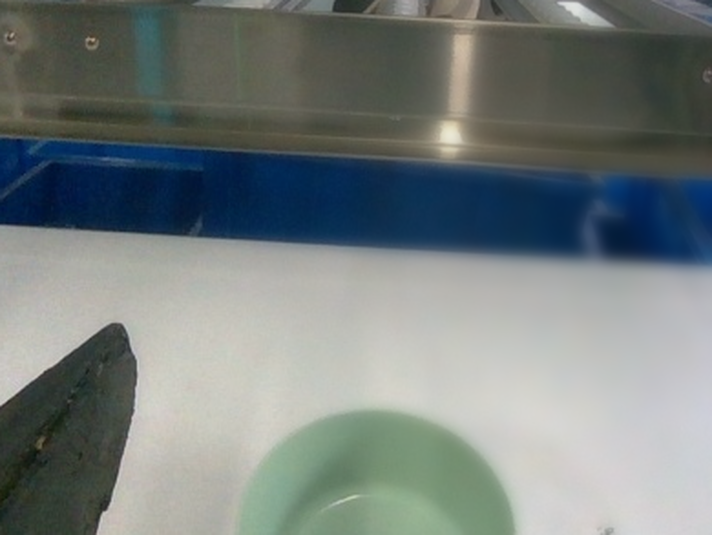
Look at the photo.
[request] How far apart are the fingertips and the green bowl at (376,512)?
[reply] 11 in
